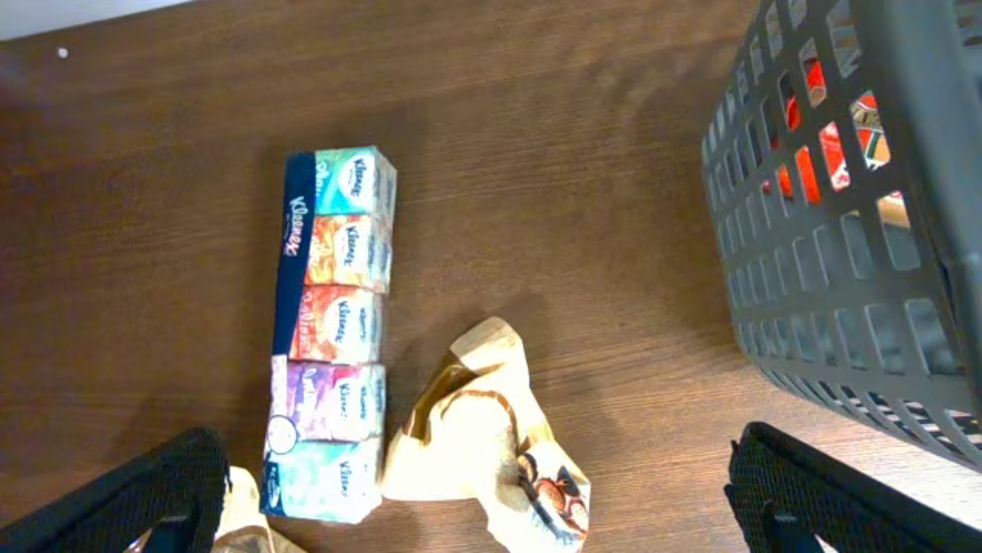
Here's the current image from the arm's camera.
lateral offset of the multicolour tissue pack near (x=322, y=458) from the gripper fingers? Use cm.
11.6 centimeters left.

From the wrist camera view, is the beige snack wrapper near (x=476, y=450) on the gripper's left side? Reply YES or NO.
YES.

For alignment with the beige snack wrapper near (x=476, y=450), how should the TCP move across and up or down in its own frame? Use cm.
1.1 centimeters left and 19.4 centimeters down.

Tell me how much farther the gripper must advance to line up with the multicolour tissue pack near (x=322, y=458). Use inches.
Approx. 7.1 inches.

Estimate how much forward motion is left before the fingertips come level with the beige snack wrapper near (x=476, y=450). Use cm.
Approx. 19.2 centimeters.

